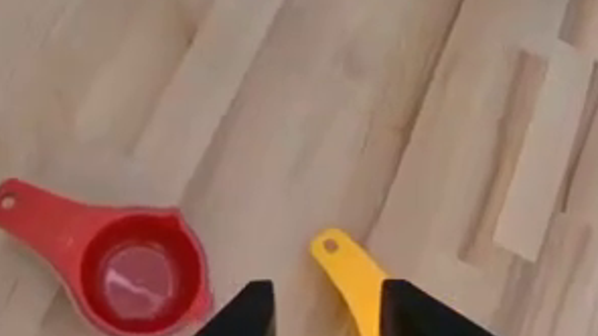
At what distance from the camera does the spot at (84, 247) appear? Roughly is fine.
Around 38 cm.
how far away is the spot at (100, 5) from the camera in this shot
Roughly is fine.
Around 49 cm.
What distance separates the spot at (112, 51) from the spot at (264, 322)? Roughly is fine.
Around 43 cm.
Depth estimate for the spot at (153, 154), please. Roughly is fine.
Around 47 cm.
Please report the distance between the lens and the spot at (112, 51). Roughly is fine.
Around 48 cm.
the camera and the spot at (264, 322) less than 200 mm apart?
Yes.
